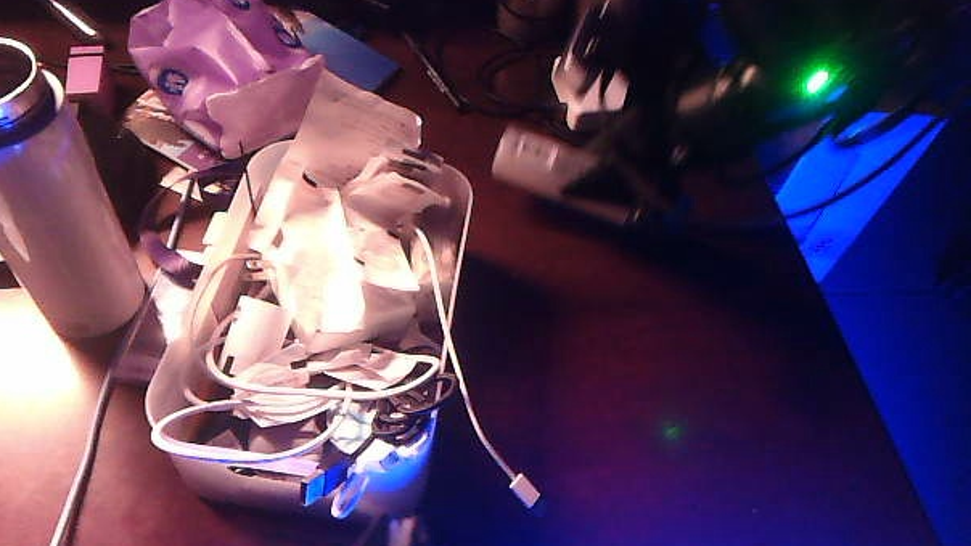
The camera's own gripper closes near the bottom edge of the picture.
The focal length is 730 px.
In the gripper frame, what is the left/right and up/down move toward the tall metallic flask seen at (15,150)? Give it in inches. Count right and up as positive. (-8.5, -2.3)
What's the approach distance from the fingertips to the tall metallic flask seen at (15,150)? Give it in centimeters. 26.8
